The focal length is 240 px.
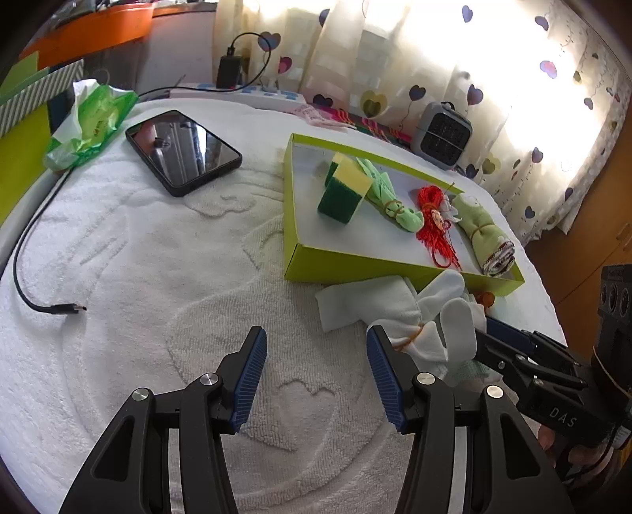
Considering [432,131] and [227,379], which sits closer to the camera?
[227,379]

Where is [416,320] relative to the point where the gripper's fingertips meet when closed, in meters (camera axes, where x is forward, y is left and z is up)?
(0.002, -0.060, 0.004)

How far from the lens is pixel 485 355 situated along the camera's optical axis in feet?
0.397

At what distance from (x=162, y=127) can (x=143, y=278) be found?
0.192 m

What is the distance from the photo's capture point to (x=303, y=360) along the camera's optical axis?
0.425ft

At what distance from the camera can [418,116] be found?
0.468 metres

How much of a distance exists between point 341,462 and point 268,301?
103 mm

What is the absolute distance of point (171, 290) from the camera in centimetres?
12.7

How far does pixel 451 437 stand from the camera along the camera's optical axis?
0.154ft

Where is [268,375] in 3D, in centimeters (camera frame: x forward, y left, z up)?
(11.9, 2.5, -5.6)

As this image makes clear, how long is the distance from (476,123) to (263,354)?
2.368 feet

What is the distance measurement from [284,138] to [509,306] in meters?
0.349

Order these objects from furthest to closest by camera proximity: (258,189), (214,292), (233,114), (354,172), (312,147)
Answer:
(233,114) → (312,147) → (258,189) → (354,172) → (214,292)

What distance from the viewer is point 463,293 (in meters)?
0.161

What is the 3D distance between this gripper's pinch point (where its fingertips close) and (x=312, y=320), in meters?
0.016

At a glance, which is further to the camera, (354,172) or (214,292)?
(354,172)

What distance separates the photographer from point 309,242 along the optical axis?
17.7cm

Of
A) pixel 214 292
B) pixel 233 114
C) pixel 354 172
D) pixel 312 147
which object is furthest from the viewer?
pixel 233 114

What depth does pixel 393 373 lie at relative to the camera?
0.264 feet

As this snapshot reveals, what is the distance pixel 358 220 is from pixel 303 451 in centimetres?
18.0

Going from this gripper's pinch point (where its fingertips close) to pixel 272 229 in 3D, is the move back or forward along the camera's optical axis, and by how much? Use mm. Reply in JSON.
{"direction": "forward", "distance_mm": 48}

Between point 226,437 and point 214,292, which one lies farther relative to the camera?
point 214,292

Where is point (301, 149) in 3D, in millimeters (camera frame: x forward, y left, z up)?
(223, 13, 119)

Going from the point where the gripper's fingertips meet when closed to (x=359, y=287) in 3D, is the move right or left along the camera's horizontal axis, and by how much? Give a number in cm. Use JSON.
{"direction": "right", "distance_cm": 2.8}

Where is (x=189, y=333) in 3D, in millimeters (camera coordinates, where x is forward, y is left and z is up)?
(117, 68, -35)

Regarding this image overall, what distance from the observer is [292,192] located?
158 mm

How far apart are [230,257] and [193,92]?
362 mm
